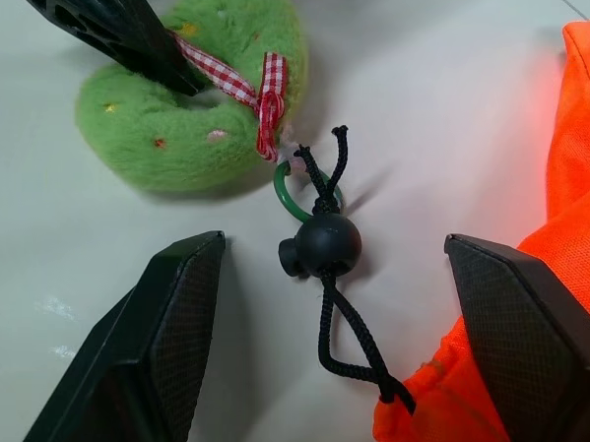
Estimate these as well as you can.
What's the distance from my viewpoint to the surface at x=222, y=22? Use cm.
11.9 cm

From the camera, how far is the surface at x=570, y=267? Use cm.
10.0 cm

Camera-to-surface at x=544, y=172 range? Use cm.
13.7 cm

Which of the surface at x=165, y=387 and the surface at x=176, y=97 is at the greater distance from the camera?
the surface at x=176, y=97

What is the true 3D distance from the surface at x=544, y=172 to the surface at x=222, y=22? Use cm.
12.0 cm

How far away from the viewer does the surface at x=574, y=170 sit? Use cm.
12.4 cm

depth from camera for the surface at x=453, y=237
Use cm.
10.3 cm

